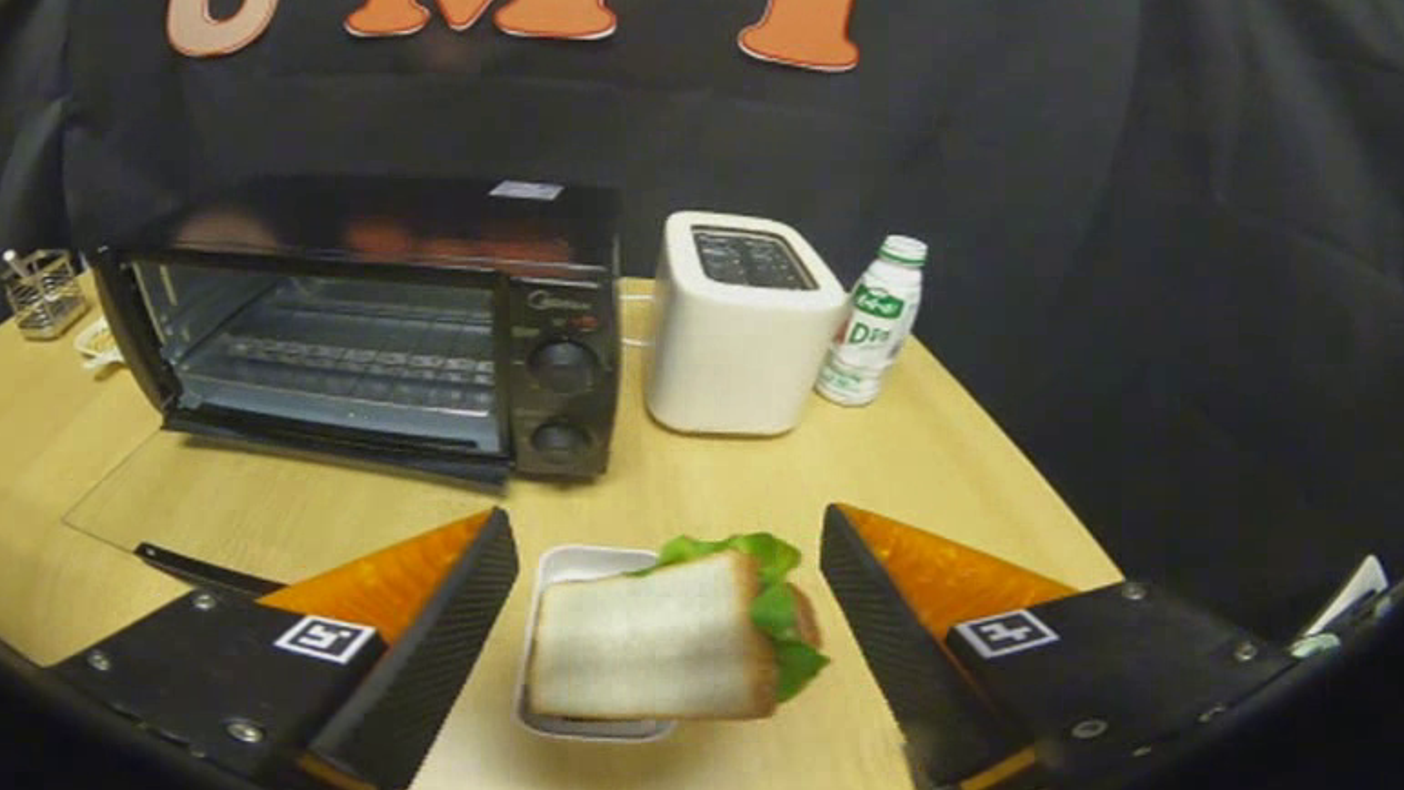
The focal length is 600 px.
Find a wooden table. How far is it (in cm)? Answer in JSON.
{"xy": [747, 492], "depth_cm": 42.1}
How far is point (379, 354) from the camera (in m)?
0.470
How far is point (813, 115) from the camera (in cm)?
77.0
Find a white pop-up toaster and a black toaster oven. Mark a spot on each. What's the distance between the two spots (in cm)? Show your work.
White pop-up toaster: pixel (738, 328), depth ~ 40.9 cm
Black toaster oven: pixel (383, 337), depth ~ 49.3 cm
Gap across the image ~ 30.5 cm
Depth gap = 49.3 - 40.9 = 8.4 cm
Total distance = sqrt(gap across the image**2 + depth gap**2) = sqrt(30.5**2 + 8.4**2) = 31.6 cm
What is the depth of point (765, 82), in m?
0.747
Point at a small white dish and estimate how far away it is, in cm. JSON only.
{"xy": [579, 568], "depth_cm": 32.9}
